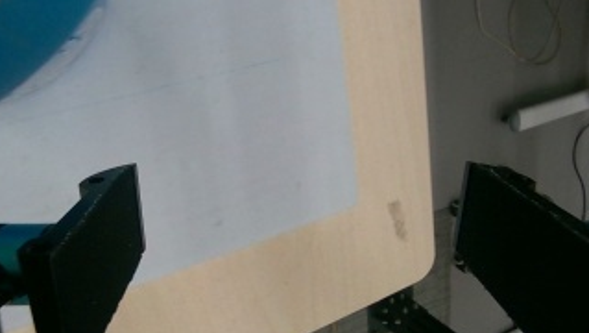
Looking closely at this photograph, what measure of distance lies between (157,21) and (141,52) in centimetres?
2.1

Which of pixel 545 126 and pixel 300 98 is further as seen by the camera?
pixel 545 126

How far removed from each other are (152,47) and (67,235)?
193 millimetres

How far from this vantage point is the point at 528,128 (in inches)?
58.72

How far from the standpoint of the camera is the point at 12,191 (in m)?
0.214

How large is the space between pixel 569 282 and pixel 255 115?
21.8 centimetres

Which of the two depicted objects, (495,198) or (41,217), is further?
(41,217)

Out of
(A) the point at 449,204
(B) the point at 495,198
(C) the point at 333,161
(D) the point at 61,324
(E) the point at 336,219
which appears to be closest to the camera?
(D) the point at 61,324

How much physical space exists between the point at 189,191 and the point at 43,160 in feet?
0.292

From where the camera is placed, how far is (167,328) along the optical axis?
0.290 metres

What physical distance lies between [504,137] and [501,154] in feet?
0.191

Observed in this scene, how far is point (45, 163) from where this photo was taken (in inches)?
8.64

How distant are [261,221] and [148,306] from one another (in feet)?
0.331

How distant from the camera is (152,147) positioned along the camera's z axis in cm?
24.5

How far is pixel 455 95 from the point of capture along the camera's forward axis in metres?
1.299

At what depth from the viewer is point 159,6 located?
229mm

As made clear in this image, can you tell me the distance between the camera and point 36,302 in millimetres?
61

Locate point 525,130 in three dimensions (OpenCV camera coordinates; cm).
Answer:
(80.5, -12.8, 148.5)

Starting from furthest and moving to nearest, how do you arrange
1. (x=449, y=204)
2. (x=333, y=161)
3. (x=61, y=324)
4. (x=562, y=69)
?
(x=562, y=69) > (x=449, y=204) > (x=333, y=161) > (x=61, y=324)

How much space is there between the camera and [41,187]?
0.221m

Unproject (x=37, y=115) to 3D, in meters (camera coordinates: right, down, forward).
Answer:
(-0.145, -0.029, 0.212)

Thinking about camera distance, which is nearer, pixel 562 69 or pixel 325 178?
pixel 325 178

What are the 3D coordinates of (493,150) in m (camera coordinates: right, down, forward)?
(0.675, -0.054, 1.435)
